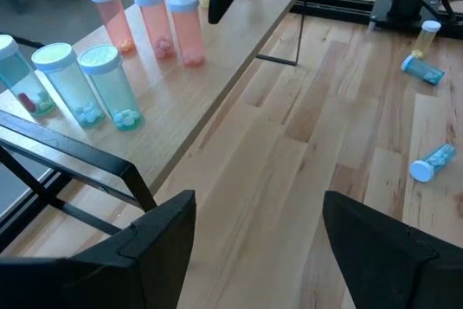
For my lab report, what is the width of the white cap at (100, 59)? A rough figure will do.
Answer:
26 mm
